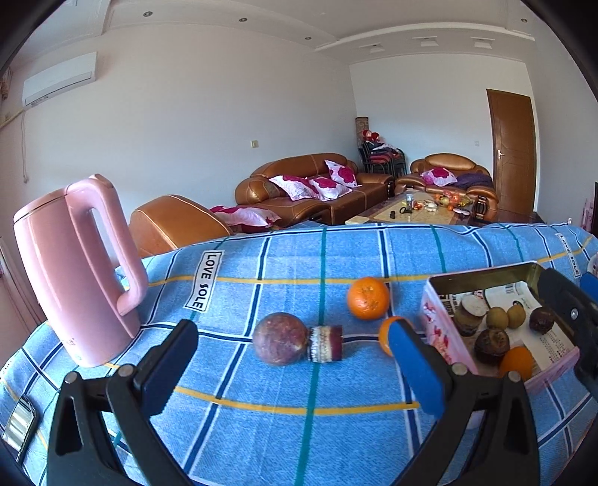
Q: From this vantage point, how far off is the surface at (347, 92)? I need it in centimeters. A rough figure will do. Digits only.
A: 350
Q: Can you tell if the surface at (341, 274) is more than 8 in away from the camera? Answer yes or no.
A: Yes.
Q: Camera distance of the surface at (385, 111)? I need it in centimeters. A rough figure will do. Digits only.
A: 341
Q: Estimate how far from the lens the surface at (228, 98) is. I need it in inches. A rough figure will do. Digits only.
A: 82
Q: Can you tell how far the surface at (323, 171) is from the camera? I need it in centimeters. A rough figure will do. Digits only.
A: 291
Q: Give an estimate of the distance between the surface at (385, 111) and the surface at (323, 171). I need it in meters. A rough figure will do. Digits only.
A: 2.11
